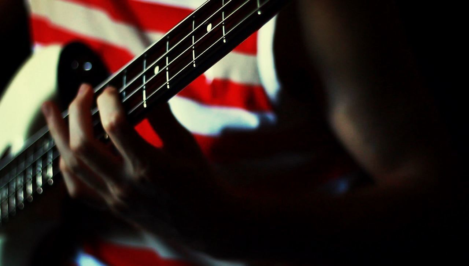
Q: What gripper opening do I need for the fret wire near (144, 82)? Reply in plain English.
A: Roughly 3 millimetres.
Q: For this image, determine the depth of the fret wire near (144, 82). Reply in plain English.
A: 592 millimetres or so.
